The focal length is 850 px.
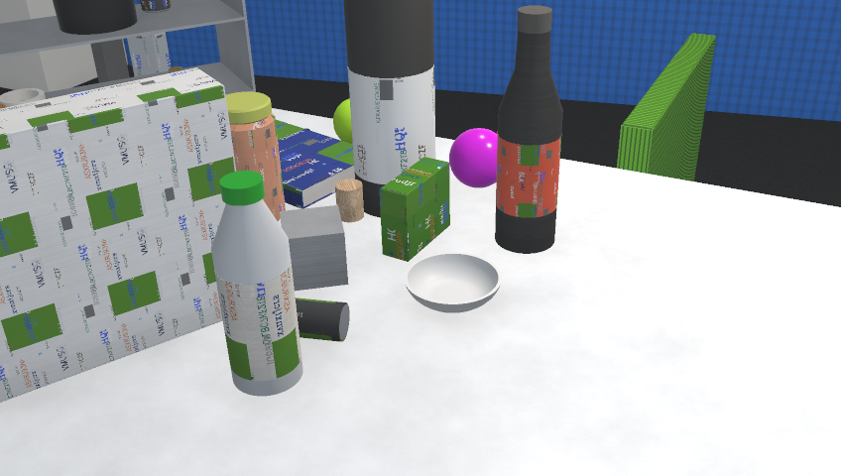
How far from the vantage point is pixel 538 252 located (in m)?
0.837

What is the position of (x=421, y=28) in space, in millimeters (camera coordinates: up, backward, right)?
(201, -818, 1)

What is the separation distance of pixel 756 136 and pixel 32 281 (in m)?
2.849

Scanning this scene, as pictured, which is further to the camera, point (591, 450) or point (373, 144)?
point (373, 144)

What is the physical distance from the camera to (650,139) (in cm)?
170.6

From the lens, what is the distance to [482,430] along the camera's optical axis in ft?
2.032

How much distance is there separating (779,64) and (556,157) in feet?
8.680

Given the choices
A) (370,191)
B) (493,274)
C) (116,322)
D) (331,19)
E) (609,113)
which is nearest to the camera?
(116,322)

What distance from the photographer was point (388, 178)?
882 mm

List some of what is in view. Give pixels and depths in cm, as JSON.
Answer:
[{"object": "bottle", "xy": [529, 142], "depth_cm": 77.8}]

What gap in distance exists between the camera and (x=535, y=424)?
624 mm

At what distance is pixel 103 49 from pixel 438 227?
3007 millimetres

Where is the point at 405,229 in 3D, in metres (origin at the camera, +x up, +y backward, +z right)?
(0.008, -0.810, -0.015)

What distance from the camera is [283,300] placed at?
62.8 cm

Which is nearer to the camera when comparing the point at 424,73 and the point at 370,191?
the point at 424,73

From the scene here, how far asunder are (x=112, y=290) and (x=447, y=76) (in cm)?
292.1

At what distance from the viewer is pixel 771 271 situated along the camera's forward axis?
0.799 meters

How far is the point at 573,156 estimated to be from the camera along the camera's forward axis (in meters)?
2.920
